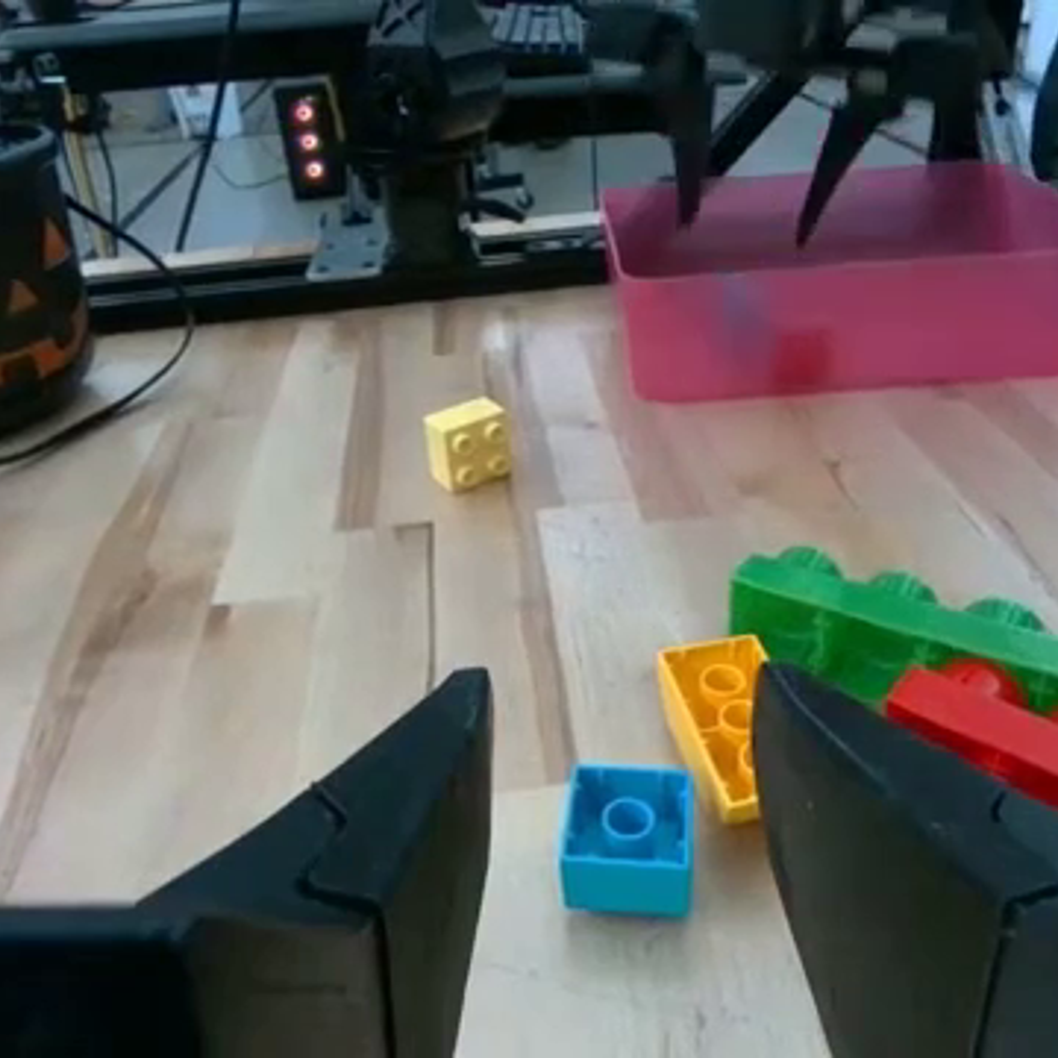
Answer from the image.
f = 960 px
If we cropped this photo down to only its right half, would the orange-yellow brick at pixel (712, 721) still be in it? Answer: yes
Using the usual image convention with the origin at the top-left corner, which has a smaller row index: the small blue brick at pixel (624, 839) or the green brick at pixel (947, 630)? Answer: the green brick
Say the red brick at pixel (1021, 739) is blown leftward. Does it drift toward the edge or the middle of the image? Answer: the middle
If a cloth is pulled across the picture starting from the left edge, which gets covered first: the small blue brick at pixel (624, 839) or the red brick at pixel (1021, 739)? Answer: the small blue brick
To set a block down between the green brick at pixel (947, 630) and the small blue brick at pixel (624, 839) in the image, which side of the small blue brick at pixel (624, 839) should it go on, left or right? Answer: right
